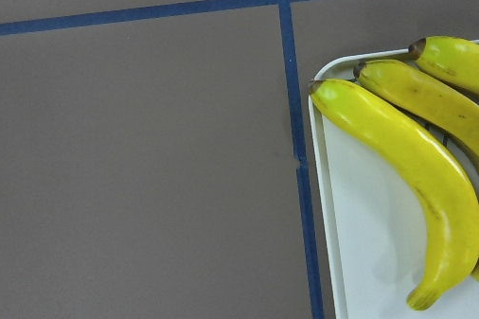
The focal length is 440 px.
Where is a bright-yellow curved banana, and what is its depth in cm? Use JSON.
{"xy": [437, 178], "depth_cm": 32.5}
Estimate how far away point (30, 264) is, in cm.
36.8
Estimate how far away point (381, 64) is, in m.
0.33
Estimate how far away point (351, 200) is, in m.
0.36
